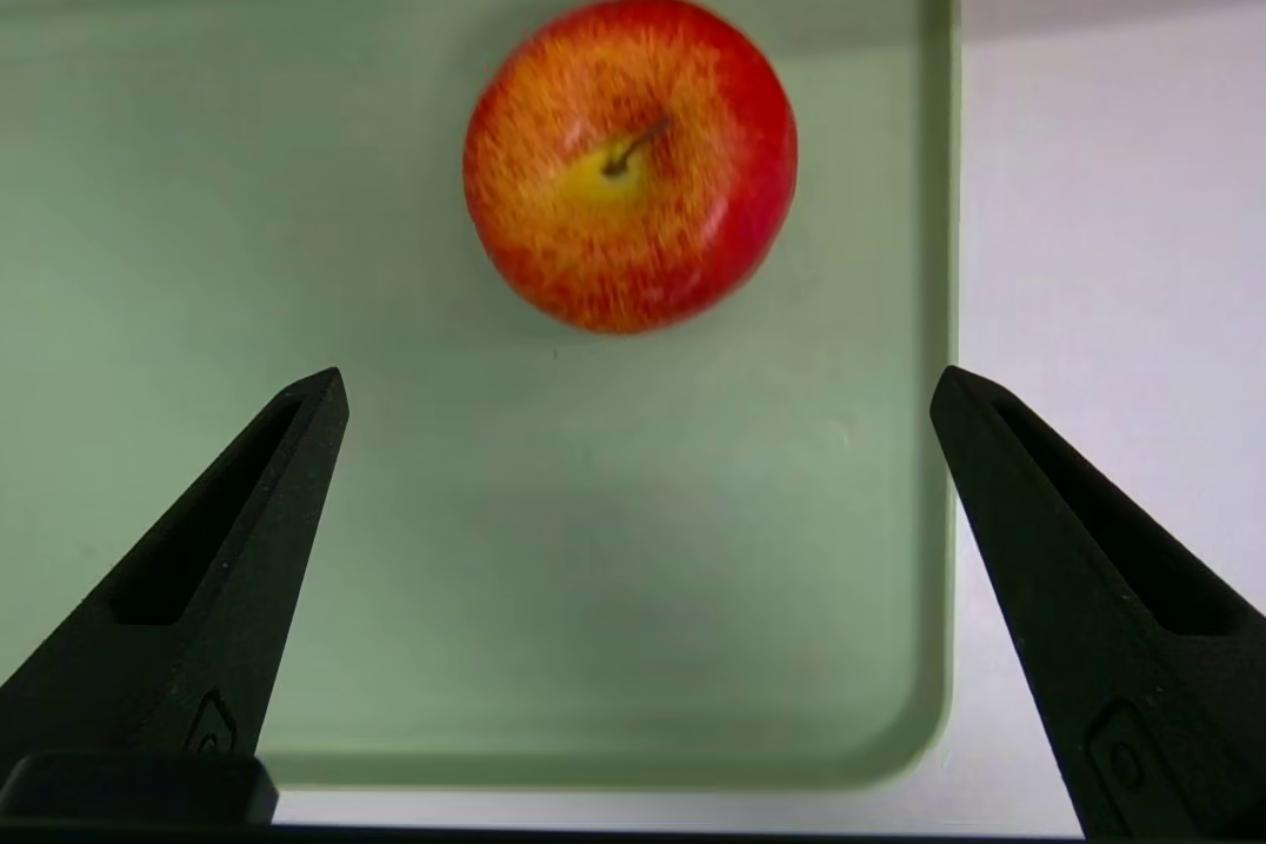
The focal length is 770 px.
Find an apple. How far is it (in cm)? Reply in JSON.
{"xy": [630, 135], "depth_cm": 16.2}
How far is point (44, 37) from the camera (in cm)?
23.9
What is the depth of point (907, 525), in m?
0.236
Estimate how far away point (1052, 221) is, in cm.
21.6
